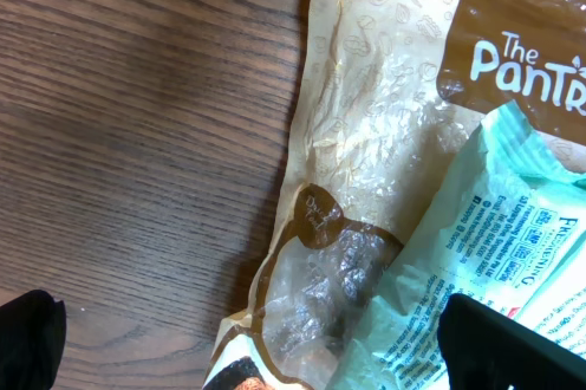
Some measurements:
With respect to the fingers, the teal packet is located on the right.
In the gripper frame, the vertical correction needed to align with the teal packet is 2 centimetres up.
